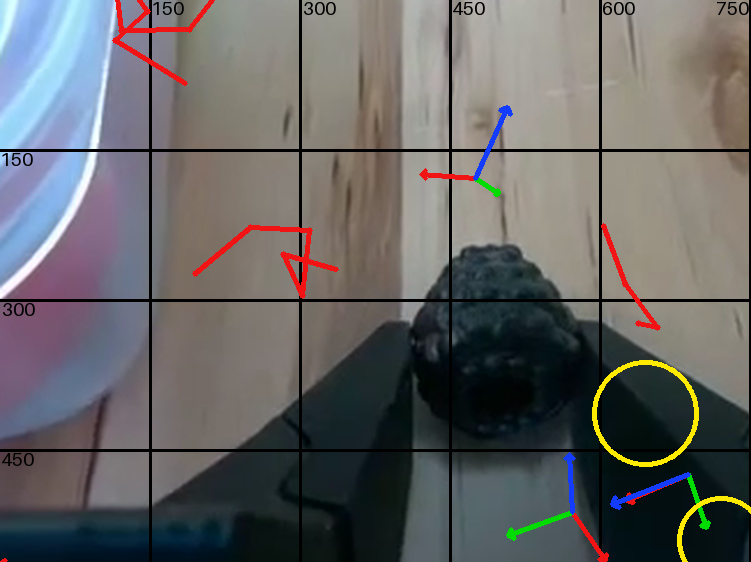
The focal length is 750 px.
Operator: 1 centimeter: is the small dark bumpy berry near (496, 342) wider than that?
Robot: Yep.
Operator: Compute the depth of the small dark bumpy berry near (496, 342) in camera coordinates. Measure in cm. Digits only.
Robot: 9
